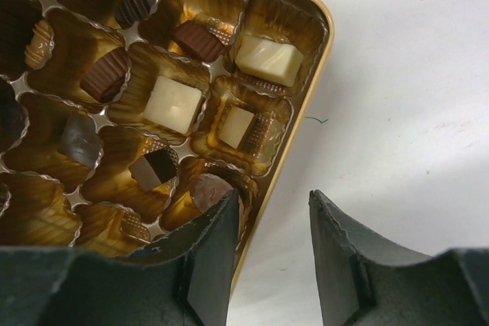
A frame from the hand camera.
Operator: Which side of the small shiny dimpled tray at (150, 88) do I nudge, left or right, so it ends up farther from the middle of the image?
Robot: right
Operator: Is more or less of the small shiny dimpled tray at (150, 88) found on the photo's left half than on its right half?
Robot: more
